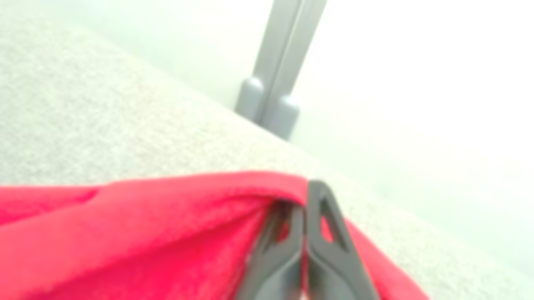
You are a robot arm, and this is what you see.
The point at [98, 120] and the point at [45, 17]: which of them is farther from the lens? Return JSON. {"value": "point at [45, 17]"}
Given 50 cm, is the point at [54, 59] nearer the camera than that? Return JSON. {"value": true}
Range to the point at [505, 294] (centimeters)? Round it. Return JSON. {"value_cm": 26}
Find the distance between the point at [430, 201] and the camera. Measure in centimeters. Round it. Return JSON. {"value_cm": 59}
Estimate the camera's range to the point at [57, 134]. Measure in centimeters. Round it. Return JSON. {"value_cm": 24}
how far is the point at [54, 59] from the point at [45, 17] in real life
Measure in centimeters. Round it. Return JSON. {"value_cm": 7}
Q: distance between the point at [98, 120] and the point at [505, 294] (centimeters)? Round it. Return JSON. {"value_cm": 31}
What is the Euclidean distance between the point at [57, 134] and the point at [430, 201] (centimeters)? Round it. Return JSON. {"value_cm": 52}
